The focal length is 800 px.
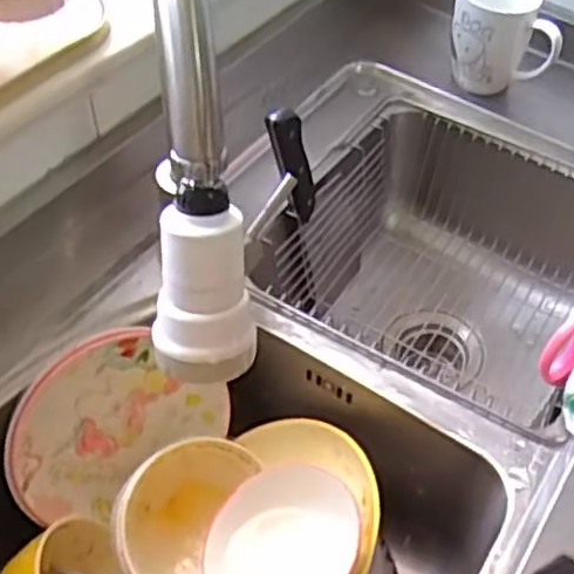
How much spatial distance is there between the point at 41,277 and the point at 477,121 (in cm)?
47.8

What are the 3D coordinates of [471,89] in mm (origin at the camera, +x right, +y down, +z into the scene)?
(197, -211, 835)

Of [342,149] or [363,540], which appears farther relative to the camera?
[342,149]

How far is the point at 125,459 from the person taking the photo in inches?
26.84

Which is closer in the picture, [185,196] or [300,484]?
[185,196]

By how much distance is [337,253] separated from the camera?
83.6cm

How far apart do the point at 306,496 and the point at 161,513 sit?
13.2 cm

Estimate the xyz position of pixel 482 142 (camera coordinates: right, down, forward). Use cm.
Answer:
(20.3, -15.1, 81.5)

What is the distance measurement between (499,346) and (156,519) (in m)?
0.40

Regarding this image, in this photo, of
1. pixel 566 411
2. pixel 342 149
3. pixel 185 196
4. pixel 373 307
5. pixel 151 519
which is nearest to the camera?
pixel 185 196

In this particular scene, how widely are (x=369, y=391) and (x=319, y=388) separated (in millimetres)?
52

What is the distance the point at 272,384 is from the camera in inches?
27.79

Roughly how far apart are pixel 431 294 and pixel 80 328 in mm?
404

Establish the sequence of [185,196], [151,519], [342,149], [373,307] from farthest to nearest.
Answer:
[373,307] > [342,149] > [151,519] > [185,196]

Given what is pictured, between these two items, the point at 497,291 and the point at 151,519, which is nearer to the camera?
the point at 151,519

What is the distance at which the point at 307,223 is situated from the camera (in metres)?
0.77

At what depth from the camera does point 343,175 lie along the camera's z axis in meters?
0.80

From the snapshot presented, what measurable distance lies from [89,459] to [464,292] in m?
0.44

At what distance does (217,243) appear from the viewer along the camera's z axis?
1.279 ft

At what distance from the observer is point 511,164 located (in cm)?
80.6

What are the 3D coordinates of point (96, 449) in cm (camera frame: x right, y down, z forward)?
(-15.1, 13.0, 66.9)

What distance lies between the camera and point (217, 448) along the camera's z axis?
2.083 feet

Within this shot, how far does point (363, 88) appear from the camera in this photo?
0.86 metres
